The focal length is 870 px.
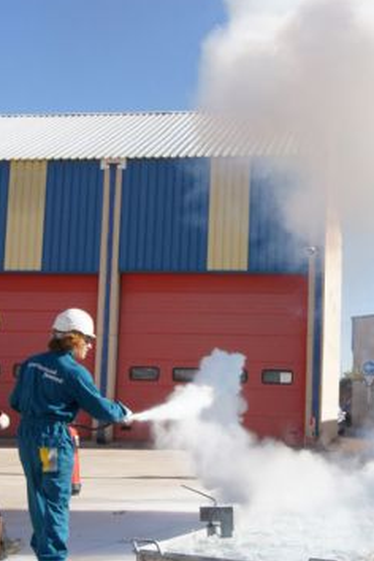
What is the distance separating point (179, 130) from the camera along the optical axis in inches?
858

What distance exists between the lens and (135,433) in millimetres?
19201

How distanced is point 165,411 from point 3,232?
1362 centimetres

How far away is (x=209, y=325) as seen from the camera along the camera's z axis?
19133mm

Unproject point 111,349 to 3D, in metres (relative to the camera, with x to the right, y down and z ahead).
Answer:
(-1.67, 1.53, 19.29)

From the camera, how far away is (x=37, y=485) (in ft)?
16.3

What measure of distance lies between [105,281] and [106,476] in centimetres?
756

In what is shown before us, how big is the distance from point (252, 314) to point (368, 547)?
47.5 ft

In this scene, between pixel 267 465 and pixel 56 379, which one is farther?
pixel 267 465

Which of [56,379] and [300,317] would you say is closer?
[56,379]

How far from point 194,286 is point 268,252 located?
73.5 inches

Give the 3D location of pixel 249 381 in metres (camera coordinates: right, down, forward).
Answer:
(1.36, 2.19, 18.75)

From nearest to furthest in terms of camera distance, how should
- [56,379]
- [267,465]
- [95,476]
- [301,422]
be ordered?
1. [56,379]
2. [267,465]
3. [95,476]
4. [301,422]

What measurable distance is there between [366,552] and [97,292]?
51.4ft

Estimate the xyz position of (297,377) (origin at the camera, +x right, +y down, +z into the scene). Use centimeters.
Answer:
(238, 211, 1859)

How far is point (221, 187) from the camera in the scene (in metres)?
19.3

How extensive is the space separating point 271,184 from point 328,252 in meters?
2.02

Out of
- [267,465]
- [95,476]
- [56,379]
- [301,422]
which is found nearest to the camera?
[56,379]

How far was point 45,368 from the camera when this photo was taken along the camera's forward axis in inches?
200

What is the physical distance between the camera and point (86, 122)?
23.6 metres

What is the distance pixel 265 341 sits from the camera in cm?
1883

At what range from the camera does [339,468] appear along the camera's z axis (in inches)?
265

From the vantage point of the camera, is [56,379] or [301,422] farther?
[301,422]
